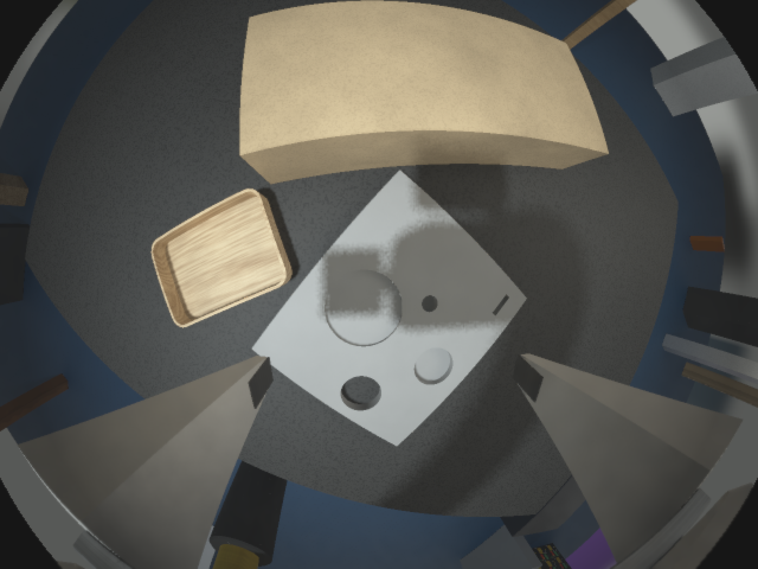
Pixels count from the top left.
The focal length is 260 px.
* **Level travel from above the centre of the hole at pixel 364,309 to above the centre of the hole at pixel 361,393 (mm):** 64
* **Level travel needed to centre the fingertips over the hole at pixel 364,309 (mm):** 11
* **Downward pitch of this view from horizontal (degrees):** 81
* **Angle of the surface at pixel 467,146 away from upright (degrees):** 0
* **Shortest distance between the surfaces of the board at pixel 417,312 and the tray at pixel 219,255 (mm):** 8
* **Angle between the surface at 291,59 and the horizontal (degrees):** 0
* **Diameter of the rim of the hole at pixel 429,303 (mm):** 12
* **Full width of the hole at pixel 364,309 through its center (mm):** 53
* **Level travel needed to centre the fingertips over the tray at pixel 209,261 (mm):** 120
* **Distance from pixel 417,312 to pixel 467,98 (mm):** 140
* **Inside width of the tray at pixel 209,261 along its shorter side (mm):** 65
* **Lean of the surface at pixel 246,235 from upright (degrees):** 90
